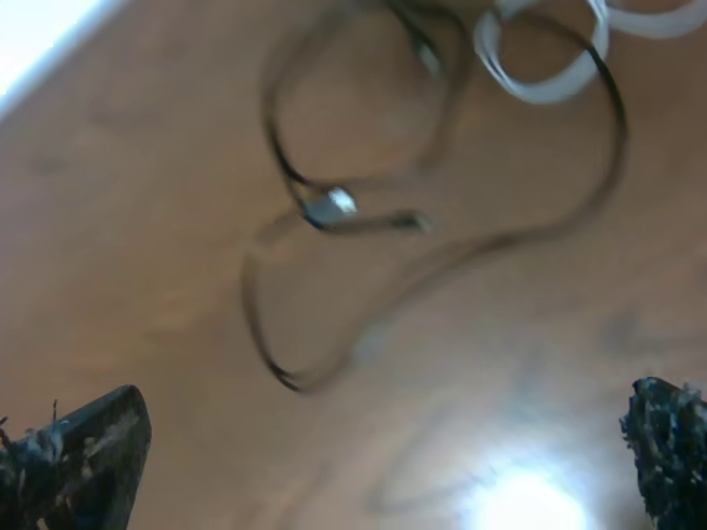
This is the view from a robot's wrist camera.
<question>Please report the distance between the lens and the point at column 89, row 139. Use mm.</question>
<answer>531</answer>
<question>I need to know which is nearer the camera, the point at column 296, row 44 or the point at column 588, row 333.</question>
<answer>point at column 588, row 333</answer>
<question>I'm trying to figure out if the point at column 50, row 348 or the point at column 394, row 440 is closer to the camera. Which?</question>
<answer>point at column 394, row 440</answer>
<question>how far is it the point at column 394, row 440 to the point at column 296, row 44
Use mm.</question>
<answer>363</answer>
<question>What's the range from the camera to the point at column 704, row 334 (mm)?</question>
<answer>313</answer>
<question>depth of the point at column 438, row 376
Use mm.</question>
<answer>380</answer>
